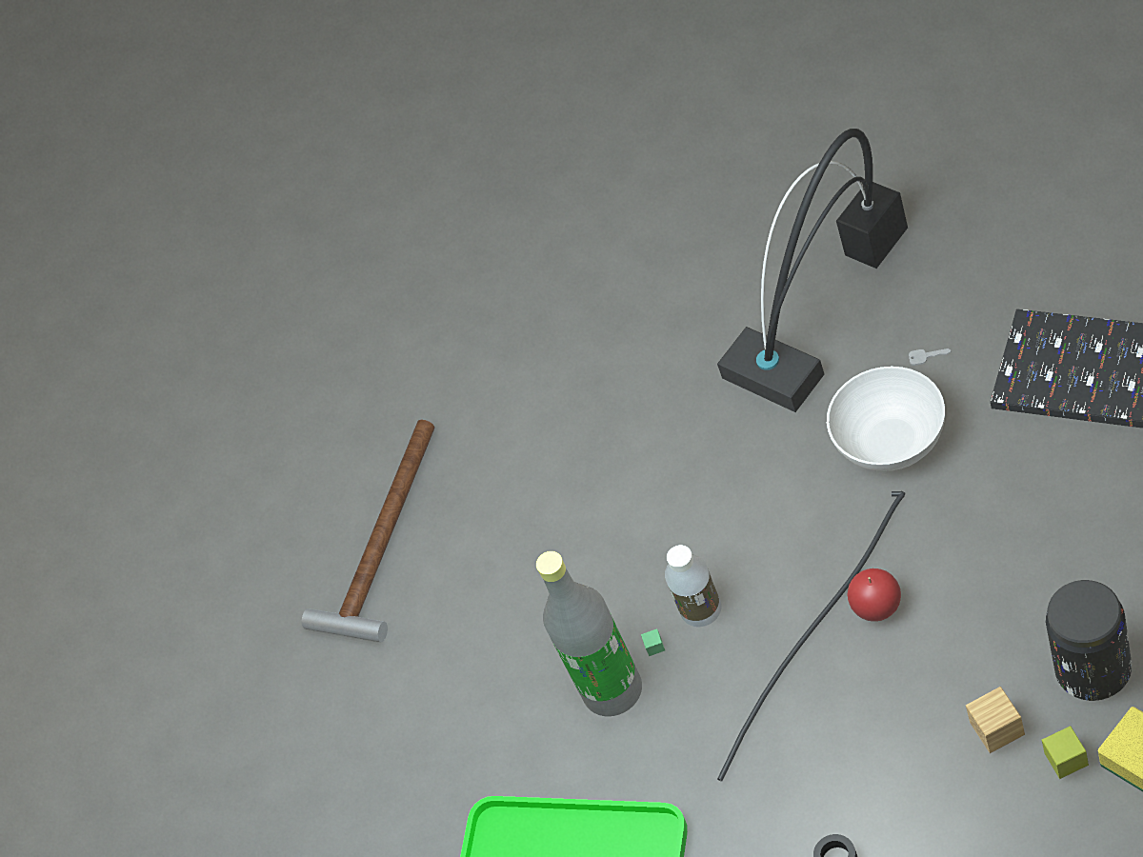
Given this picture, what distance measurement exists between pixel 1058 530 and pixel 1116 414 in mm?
172

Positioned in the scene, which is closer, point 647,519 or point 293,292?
point 647,519

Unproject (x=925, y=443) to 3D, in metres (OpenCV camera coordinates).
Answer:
(0.444, 0.019, 3.054)

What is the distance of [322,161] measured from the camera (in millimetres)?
3612

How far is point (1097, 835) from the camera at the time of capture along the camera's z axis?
271.8cm

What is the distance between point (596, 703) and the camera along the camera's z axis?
2935 mm

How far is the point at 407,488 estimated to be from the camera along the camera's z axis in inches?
126.39

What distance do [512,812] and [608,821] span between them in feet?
0.393

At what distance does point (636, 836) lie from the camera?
2.856 meters

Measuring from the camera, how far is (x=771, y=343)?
3121 mm

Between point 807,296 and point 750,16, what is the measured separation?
20.97 inches

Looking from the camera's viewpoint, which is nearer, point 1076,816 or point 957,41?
point 1076,816

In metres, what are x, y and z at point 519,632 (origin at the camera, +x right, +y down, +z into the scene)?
(-0.065, 0.257, 3.060)

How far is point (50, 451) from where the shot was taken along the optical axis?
134.86 inches

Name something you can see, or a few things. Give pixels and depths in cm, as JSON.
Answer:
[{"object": "key", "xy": [923, 355], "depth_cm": 313.9}, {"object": "cube", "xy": [1065, 752], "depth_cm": 274.3}]

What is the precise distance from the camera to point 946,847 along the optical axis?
2755mm

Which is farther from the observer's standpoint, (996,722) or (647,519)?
(647,519)

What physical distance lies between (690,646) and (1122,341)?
668 millimetres
